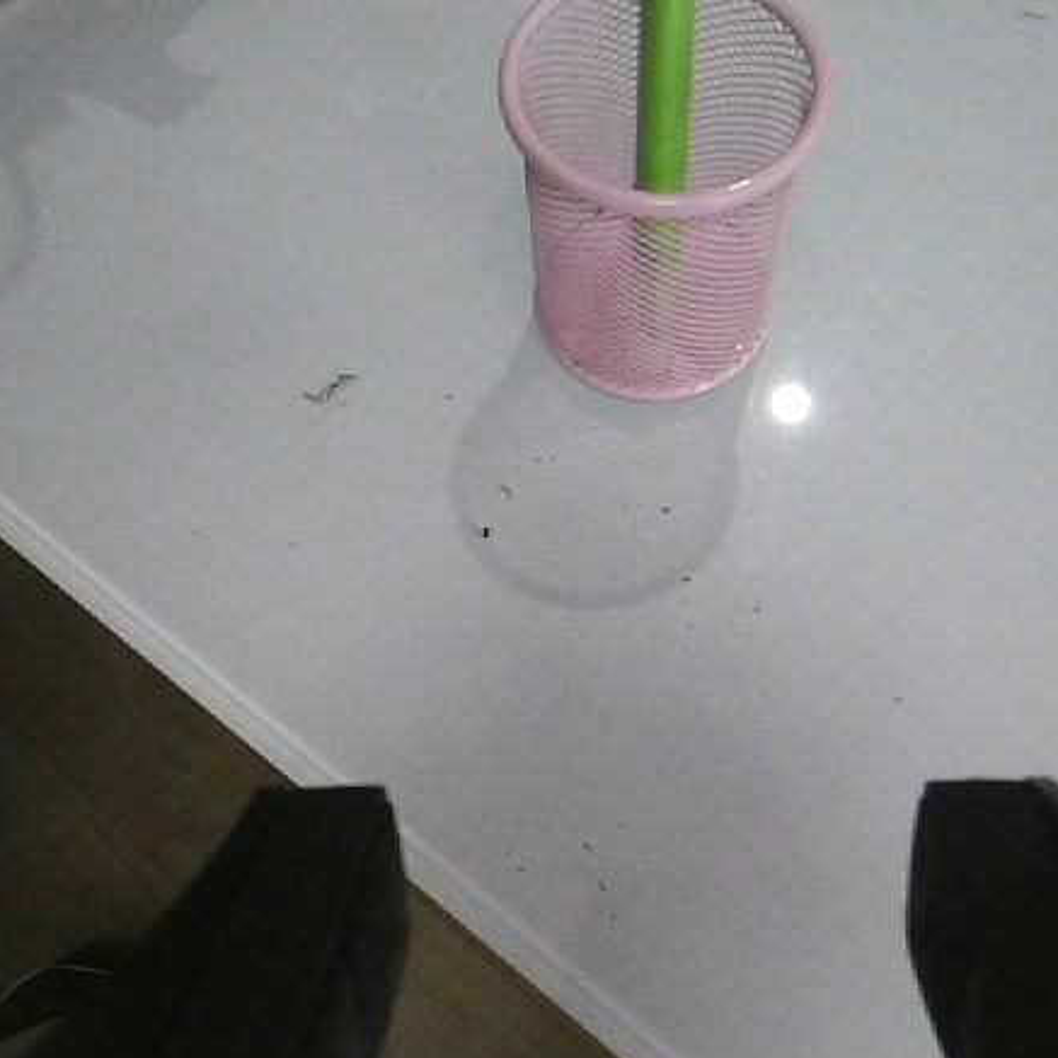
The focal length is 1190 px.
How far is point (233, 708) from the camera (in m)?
0.350
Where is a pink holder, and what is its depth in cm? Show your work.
Location: (654, 279)
Endpoints: (529, 199), (790, 199)
Size in pixels = 790 - 529 = 261 px
Physical size ~ 7.2 cm
Depth = focal length * physical size / size in pixels = 1190 * 7.2 / 261 = 32.8 cm
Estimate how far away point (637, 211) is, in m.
0.305
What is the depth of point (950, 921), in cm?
10.1
